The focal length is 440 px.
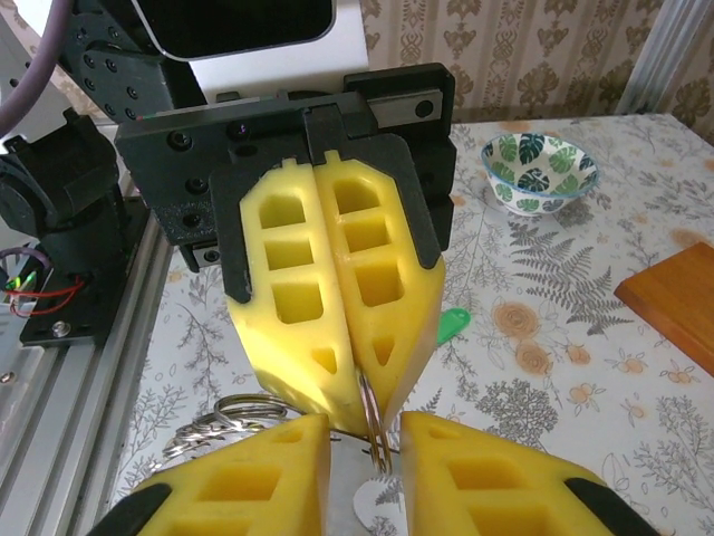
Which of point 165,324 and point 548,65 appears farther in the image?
point 548,65

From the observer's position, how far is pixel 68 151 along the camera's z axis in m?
0.332

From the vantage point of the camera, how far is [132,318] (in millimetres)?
396

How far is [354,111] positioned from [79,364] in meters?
0.352

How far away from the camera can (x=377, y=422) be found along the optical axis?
9.0 cm

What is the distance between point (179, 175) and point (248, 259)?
4.5cm

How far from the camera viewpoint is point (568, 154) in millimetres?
494

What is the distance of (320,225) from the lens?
4.05 inches

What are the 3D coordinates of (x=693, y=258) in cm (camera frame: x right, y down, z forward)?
(32.4, -0.9, 41.9)

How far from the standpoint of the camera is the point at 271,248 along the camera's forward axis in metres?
0.102

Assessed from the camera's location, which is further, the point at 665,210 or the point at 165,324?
the point at 665,210

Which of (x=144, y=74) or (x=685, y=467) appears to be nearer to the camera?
(x=144, y=74)

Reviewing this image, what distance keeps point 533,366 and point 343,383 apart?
0.310m

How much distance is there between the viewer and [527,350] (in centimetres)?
36.7

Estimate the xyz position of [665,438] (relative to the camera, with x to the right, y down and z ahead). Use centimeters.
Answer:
(22.3, 12.4, 31.4)

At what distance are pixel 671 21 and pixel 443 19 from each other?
342 millimetres

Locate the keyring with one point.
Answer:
(376, 429)

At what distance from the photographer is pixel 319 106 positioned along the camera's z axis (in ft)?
0.400
